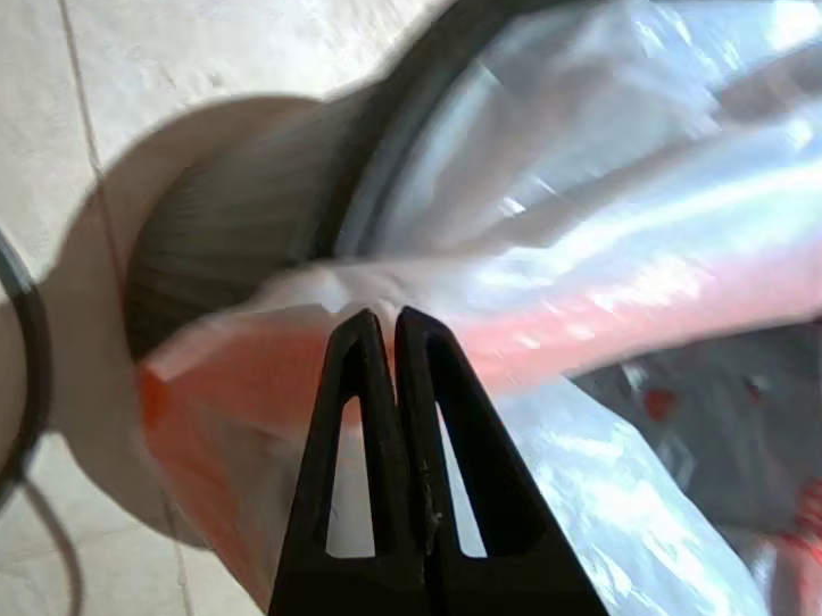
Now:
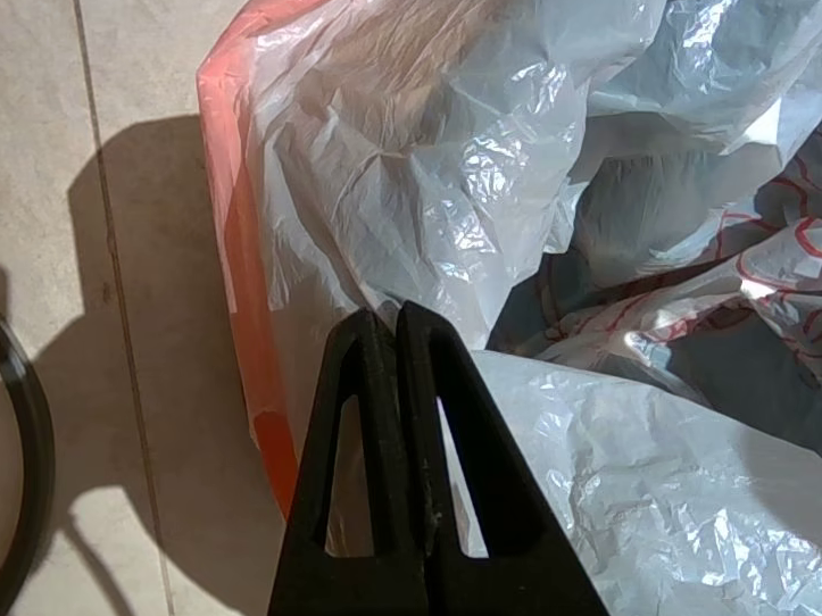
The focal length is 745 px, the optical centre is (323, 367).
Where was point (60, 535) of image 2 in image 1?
[62, 421]
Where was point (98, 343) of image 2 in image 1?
[86, 247]
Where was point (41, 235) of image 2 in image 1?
[28, 150]
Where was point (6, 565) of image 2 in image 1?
[15, 447]
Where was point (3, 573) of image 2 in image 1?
[13, 454]
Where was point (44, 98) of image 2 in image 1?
[23, 21]
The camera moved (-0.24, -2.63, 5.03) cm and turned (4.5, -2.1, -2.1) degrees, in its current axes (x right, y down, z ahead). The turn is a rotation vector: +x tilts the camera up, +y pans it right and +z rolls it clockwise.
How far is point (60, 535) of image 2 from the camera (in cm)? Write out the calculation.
In image 1: (62, 421)
Lens distortion: small
With the camera's turn undone = (62, 421) rotated by (-4.5, 2.1, 2.1) degrees = (87, 470)
Disparity in y = 470 - 535 = -65 px
Pixels from centre = 470 - 367 = 103 px
Depth = (focal length * move down - pixels from centre * move ahead) / disparity = (745 * (-2.63) - 103 * 5.03) / (-65) = (-1959.35 - 518.09) / (-65) = -2477.44 / (-65) = 38.1 cm
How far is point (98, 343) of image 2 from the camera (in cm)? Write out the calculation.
In image 1: (86, 247)
Lens distortion: small
With the camera's turn undone = (86, 247) rotated by (-4.5, 2.1, 2.1) degrees = (121, 299)
Disparity in y = 299 - 343 = -44 px
Pixels from centre = 299 - 367 = -68 px
Depth = (focal length * move down - pixels from centre * move ahead) / disparity = (745 * (-2.63) - (-68) * 5.03) / (-44) = (-1959.35 - (-342.04)) / (-44) = -1617.31 / (-44) = 36.8 cm
